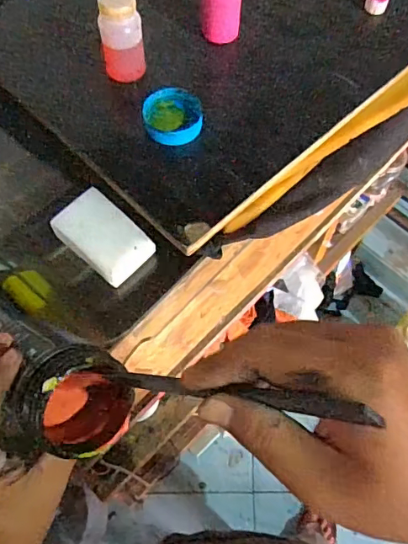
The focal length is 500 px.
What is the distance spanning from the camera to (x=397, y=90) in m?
0.55

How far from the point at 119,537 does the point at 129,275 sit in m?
1.01

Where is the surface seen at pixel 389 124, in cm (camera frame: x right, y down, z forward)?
(22.1, -17.5, 57.8)

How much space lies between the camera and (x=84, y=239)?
48.4cm

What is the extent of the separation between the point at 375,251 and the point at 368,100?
1.01 metres

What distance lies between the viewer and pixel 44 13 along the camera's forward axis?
23.15 inches

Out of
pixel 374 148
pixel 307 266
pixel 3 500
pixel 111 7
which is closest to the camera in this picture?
pixel 3 500

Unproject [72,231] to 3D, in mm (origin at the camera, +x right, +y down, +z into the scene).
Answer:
(-127, -40, 486)

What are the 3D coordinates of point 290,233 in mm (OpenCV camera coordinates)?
(123, -54, 697)

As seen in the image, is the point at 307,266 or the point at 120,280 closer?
the point at 120,280

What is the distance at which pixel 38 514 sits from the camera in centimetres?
30.1

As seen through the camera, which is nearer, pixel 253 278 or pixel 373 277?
pixel 253 278

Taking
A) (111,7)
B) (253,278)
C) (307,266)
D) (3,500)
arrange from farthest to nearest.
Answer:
(307,266)
(253,278)
(111,7)
(3,500)

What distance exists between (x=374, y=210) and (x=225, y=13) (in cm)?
78.9

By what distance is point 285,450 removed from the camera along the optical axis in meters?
0.19

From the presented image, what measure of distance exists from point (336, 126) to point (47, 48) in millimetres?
344

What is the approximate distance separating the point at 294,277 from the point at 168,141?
0.64 meters

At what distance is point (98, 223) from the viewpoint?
48.8cm

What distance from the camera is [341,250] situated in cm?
118.1

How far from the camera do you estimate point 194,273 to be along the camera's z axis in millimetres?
524

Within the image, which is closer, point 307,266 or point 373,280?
point 307,266

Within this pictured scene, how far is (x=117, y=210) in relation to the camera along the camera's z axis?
49.2 cm

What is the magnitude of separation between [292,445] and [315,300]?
37.38 inches
